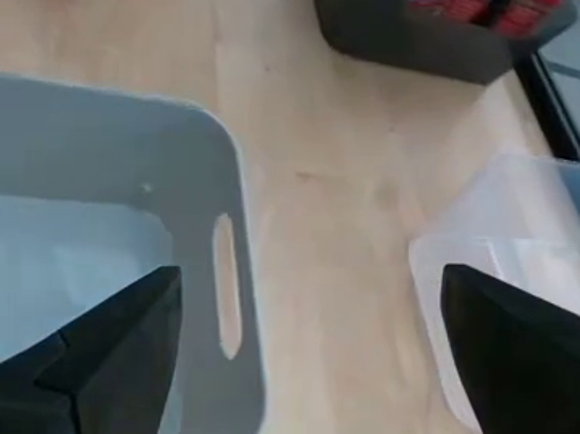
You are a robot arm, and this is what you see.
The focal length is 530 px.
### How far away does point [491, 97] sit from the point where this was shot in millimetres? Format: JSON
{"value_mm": 463}

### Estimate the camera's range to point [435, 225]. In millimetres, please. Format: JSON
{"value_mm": 332}

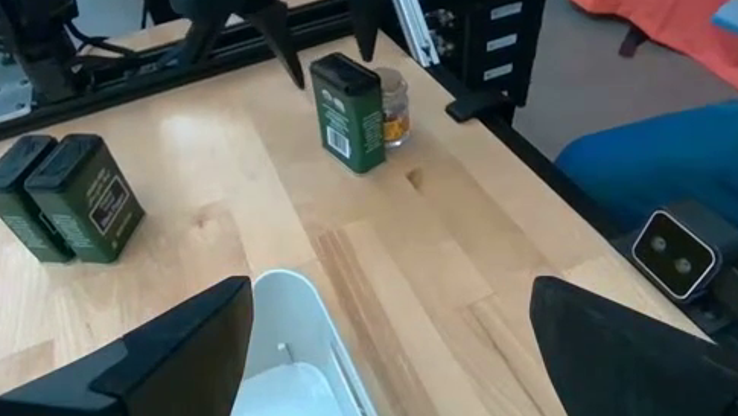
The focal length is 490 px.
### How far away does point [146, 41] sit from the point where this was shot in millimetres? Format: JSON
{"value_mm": 616}

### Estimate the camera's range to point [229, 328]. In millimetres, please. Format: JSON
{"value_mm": 88}

